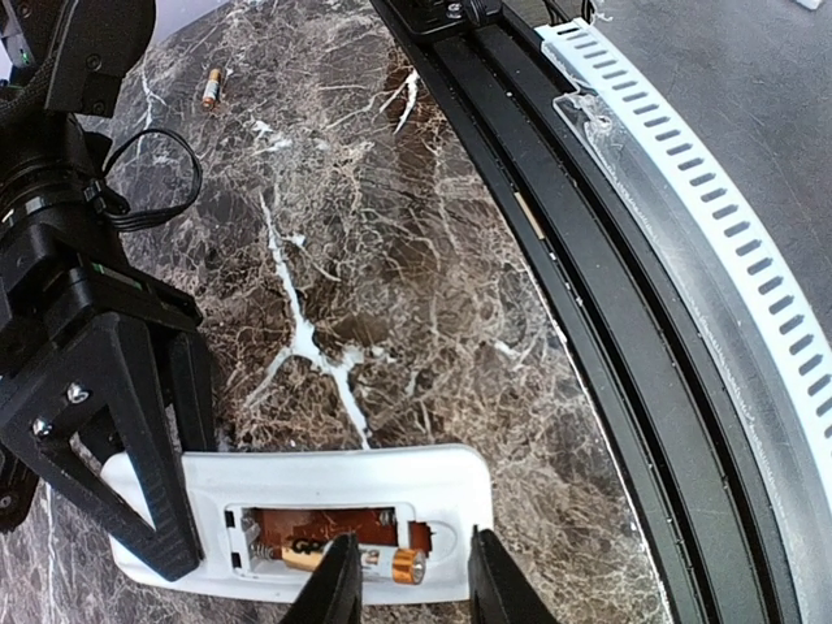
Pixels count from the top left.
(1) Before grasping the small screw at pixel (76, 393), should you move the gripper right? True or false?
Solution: False
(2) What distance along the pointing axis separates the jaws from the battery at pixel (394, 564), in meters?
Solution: Approximately 0.007 m
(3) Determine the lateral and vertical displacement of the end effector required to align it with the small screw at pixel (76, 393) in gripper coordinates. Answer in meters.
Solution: Left by 0.099 m, up by 0.023 m
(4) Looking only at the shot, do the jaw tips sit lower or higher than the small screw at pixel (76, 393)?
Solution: Lower
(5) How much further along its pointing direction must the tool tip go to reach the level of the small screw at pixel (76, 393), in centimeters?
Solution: Approximately 2.4 cm
